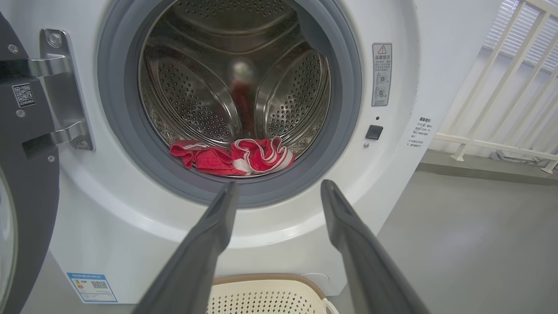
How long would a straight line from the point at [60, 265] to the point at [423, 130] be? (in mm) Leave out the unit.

665

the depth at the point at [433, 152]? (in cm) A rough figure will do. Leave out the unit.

146

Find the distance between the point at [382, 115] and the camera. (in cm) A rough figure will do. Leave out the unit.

32

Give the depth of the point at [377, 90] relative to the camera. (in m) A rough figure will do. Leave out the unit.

0.31

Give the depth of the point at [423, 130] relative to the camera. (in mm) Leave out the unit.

325

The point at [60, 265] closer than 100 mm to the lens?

no

